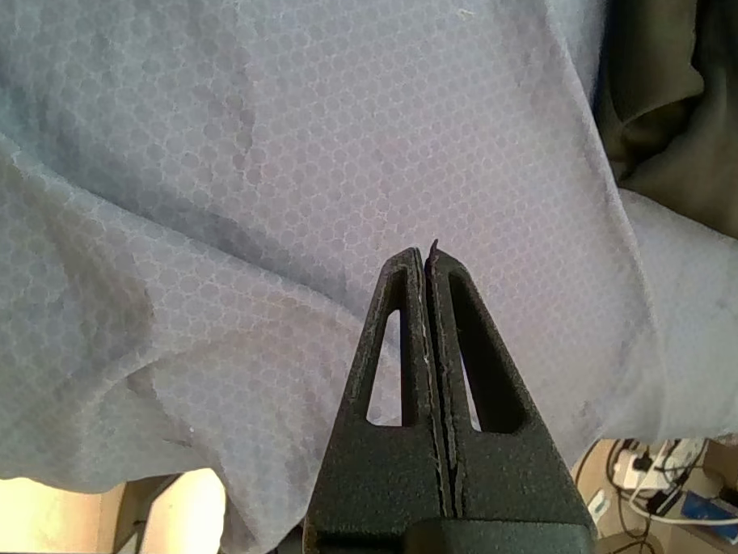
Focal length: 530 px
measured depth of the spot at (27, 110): 0.178 meters
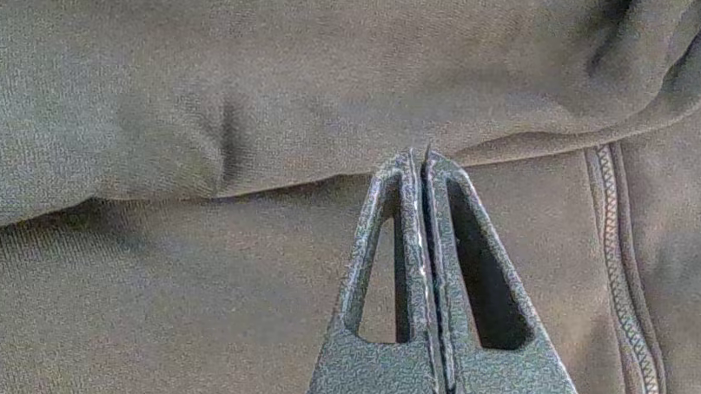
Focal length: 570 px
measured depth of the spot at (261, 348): 0.179 meters
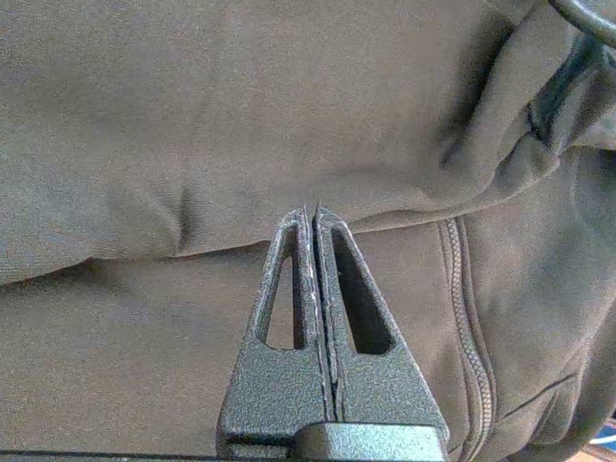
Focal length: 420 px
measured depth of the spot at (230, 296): 0.181 meters
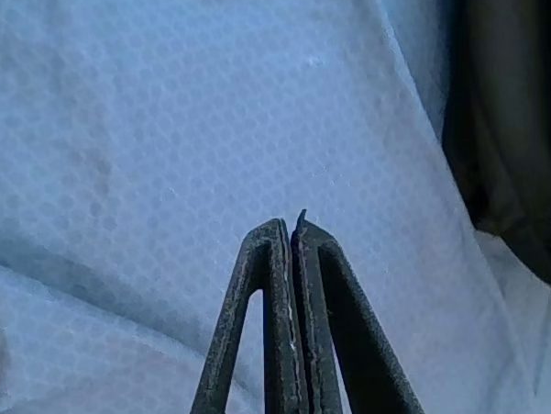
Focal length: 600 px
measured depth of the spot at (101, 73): 0.229 meters
